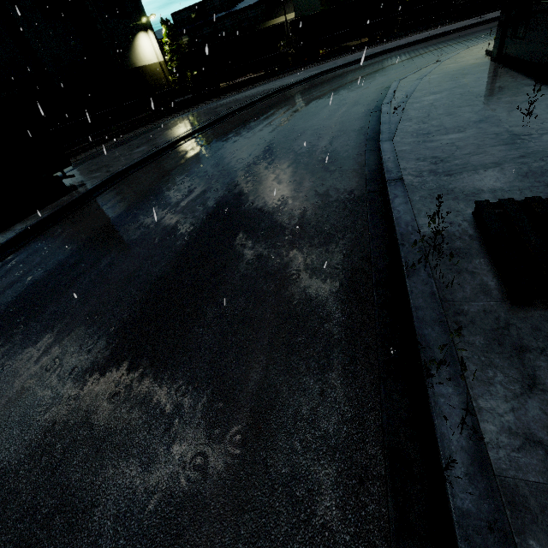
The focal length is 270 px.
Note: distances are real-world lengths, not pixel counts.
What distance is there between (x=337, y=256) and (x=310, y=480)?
3.23m

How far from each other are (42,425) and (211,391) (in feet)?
7.60

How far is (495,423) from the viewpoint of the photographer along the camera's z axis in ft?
7.29

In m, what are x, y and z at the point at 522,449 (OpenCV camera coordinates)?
(1.87, 1.32, 2.06)

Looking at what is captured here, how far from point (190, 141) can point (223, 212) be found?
10566 mm

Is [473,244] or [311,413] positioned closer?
[311,413]

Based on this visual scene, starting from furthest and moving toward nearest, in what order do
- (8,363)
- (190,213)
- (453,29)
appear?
(453,29) → (190,213) → (8,363)

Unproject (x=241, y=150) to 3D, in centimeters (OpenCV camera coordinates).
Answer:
(-134, -516, 1143)

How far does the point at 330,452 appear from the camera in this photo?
257cm

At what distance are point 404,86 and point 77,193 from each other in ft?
48.3

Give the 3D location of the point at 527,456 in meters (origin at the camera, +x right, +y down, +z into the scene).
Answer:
(1.88, 1.35, 2.03)

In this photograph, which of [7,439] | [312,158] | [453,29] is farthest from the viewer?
[453,29]

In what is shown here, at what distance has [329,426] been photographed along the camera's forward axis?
2.74 m

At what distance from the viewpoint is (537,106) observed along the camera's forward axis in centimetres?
689

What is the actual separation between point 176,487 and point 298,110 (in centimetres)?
1636

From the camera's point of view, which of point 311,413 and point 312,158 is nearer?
point 311,413

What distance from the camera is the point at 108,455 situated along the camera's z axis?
9.98ft

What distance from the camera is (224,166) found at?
10.3m

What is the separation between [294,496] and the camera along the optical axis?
7.83ft

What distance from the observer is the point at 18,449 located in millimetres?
3363

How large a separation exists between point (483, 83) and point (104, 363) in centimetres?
1372

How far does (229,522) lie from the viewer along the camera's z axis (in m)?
2.36

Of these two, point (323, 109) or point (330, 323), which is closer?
point (330, 323)
